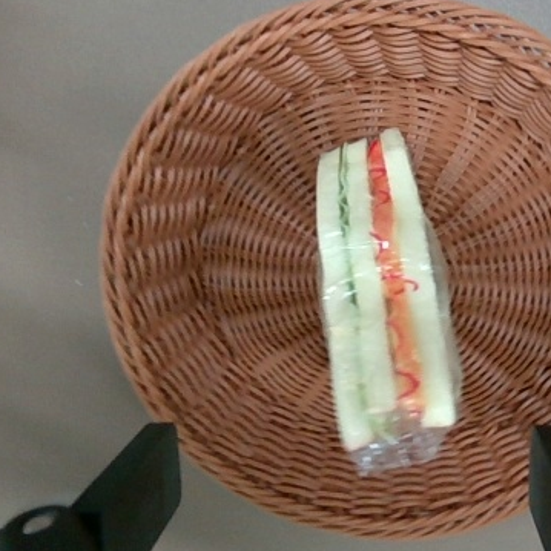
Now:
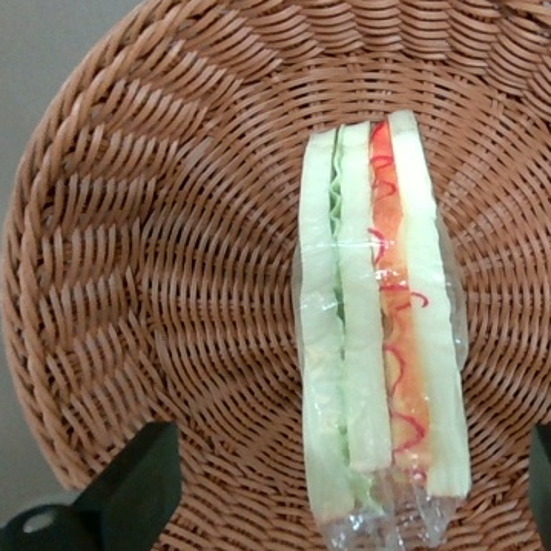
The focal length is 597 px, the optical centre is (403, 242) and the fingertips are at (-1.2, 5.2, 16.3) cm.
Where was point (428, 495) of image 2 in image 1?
[423, 427]
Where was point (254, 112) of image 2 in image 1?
[274, 137]
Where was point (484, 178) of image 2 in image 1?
[465, 173]
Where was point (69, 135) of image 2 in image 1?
[138, 179]
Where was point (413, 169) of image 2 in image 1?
[402, 179]
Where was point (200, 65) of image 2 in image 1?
[228, 109]
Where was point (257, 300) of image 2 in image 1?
[295, 285]
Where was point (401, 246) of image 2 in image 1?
[395, 244]
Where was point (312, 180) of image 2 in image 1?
[325, 194]
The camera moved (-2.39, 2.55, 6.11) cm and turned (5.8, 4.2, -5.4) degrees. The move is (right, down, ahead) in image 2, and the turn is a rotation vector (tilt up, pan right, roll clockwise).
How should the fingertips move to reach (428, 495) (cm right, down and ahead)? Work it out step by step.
Same point in image 1: (423, 427)
Lens distortion: small
Corrected for the turn = (423, 427) rotated by (-5.8, -4.2, 5.4) degrees = (358, 495)
Parallax in x = 358 - 428 = -70 px
Pixels from centre = 358 - 403 = -45 px
Depth = (focal length * move right - pixels from centre * move ahead) / parallax = (597 * (-2.39) - (-45) * 6.11) / (-70) = (-1426.83 - (-274.95)) / (-70) = -1151.88 / (-70) = 16.5 cm
Right of the camera = (x - centre x) * depth / focal length = (428 - 403) * 16.5 / 597 = 0.7 cm
Down from the camera = (y - centre y) * depth / focal length = (495 - 242) * 16.5 / 597 = 7.0 cm
From the fingertips = (right, down, depth) - fingertips = (0.7, 7.0, 16.5) - (-1.2, 5.2, 16.3) = (1.9, 1.8, 0.2) cm
Is that point where the fingertips would close? no
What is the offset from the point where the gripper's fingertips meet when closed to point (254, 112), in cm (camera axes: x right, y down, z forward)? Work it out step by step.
Same point in image 1: (274, 137)
Lens distortion: small
Corrected for the turn = (274, 137) rotated by (-5.8, -4.2, 5.4) degrees = (237, 183)
Parallax in y = 183 - 112 = 71 px
Pixels from centre = 183 - 242 = -59 px
Depth = (focal length * move down - pixels from centre * move ahead) / parallax = (597 * 2.55 - (-59) * 6.11) / 71 = (1522.35 - (-360.49)) / 71 = 1882.84 / 71 = 26.5 cm
Right of the camera = (x - centre x) * depth / focal length = (254 - 403) * 26.5 / 597 = -6.6 cm
Down from the camera = (y - centre y) * depth / focal length = (112 - 242) * 26.5 / 597 = -5.8 cm
From the fingertips = (right, down, depth) - fingertips = (-6.6, -5.8, 26.5) - (-1.2, 5.2, 16.3) = (-5.4, -11.0, 10.2) cm
Is that point where the fingertips would close? no
